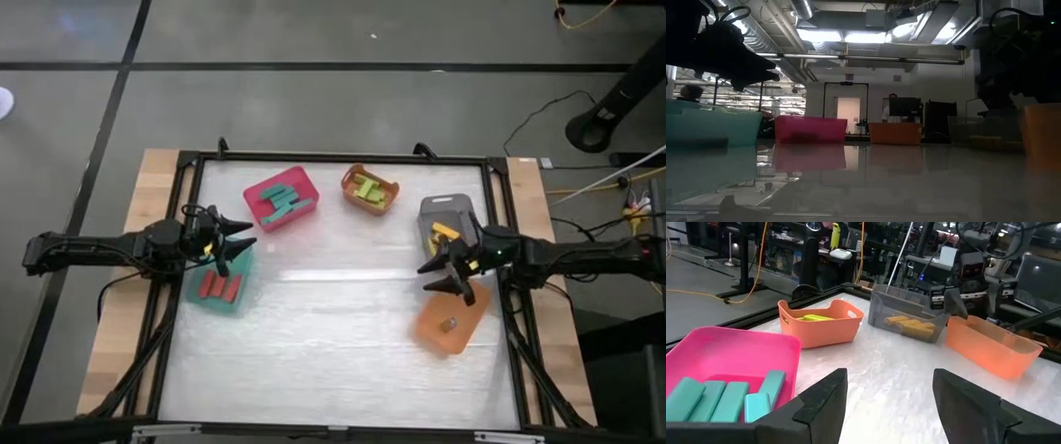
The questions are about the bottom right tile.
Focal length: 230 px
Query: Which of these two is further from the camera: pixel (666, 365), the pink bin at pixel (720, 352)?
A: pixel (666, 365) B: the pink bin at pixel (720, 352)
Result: B
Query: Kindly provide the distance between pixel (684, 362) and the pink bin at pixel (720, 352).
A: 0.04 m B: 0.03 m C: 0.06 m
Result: A
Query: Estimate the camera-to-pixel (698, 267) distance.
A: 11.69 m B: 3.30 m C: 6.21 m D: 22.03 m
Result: B
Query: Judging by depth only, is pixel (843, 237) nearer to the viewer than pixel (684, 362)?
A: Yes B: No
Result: B
